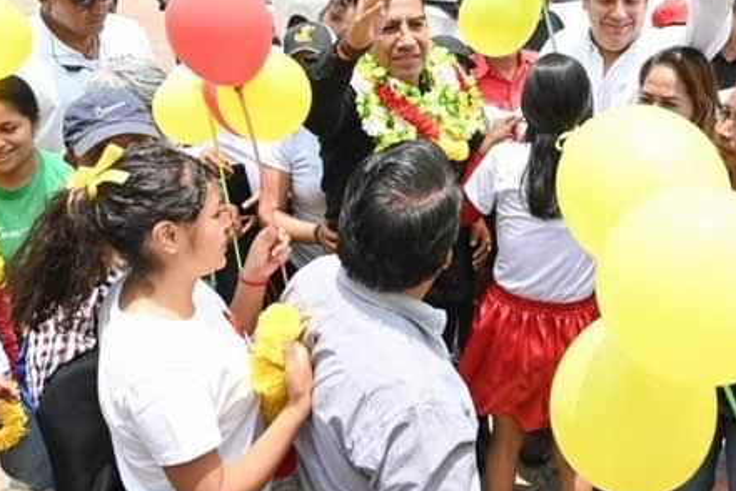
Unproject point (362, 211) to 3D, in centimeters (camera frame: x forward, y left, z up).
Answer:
(142, 1, 7)

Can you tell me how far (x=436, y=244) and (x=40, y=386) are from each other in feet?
3.75

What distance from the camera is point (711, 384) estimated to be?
1265 millimetres

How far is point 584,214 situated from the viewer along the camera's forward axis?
1505mm

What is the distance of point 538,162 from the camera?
2238 millimetres

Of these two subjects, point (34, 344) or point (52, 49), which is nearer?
point (34, 344)

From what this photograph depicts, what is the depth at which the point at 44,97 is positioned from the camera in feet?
9.43

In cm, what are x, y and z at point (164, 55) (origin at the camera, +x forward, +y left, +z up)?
(981, 266, 249)

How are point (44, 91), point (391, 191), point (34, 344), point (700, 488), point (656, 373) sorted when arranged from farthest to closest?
point (44, 91), point (700, 488), point (34, 344), point (391, 191), point (656, 373)

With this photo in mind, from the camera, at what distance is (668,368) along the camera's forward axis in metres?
1.13

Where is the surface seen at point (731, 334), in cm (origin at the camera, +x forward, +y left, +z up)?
(107, -52, -12)

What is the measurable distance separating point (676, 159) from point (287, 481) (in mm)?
2251

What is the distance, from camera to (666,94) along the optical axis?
234 centimetres

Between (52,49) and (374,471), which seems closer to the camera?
(374,471)

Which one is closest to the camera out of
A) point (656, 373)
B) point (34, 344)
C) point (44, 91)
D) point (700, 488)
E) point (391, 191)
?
point (656, 373)

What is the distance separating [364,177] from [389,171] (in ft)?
0.19

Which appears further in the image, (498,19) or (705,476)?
(498,19)

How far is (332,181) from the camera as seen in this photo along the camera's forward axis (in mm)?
2762

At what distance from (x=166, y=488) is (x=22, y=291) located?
2.36 feet

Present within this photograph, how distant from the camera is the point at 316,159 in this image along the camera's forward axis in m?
2.75

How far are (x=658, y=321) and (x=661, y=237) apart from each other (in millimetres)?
120

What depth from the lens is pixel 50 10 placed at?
127 inches

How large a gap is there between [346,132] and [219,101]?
20.5 inches
